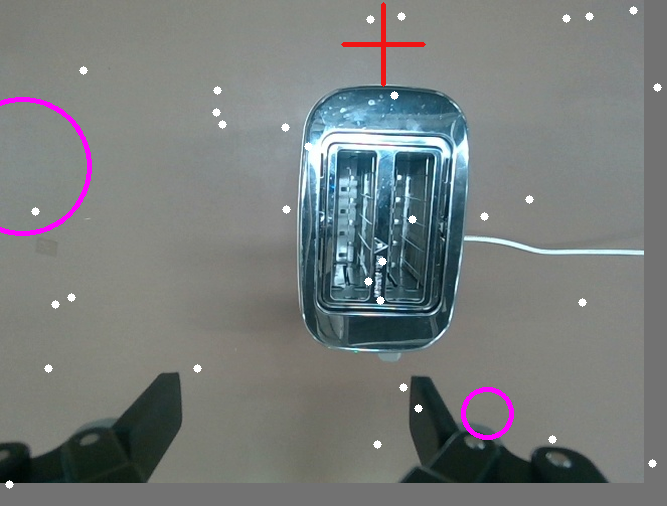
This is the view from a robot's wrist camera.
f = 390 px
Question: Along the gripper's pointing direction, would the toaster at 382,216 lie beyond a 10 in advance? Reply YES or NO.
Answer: NO

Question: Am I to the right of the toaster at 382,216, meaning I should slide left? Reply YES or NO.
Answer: NO

